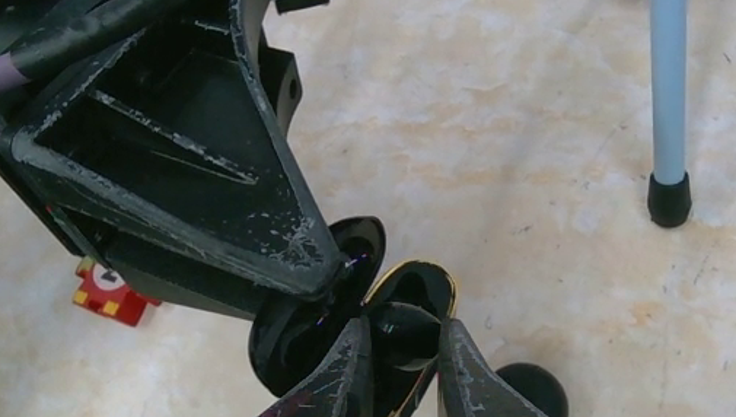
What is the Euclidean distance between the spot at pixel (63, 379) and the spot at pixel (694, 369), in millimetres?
339 millimetres
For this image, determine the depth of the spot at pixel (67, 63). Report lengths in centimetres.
16.3 centimetres
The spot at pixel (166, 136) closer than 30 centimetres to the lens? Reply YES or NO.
YES
